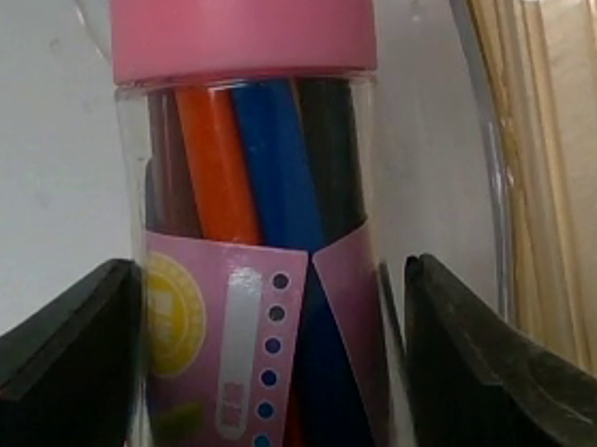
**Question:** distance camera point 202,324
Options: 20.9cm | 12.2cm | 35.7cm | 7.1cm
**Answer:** 12.2cm

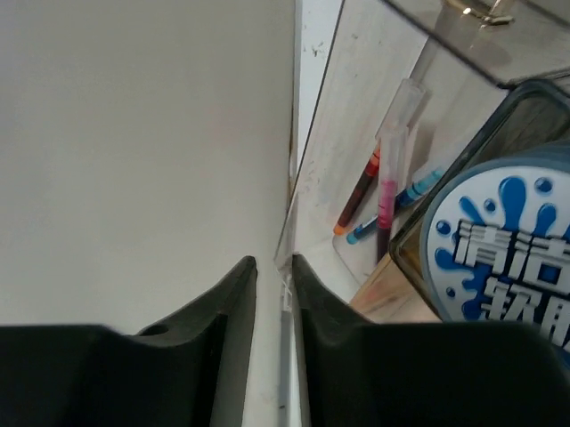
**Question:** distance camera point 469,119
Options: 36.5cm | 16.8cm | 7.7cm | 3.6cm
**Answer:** 16.8cm

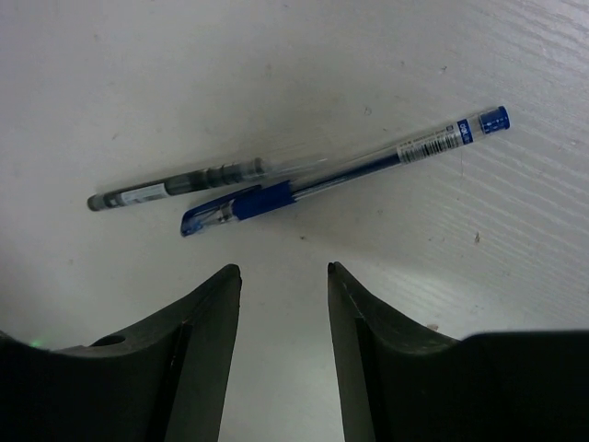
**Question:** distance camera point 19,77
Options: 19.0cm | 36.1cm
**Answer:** 19.0cm

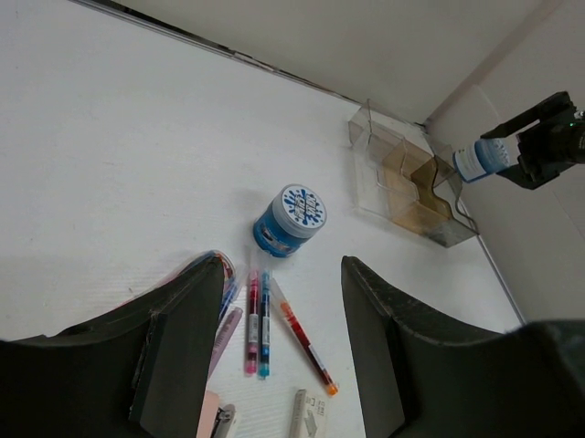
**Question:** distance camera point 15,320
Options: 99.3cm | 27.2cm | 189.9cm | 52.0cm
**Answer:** 27.2cm

